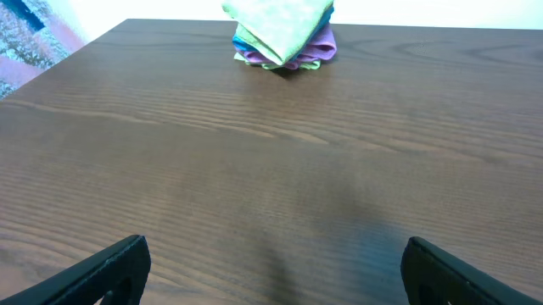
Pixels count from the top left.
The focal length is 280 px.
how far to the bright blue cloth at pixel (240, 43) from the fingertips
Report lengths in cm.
38.9 centimeters
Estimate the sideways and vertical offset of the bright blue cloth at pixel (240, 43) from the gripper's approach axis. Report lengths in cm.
left: 5.1 centimeters, up: 3.8 centimeters
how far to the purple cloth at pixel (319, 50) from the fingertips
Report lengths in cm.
38.8 centimeters
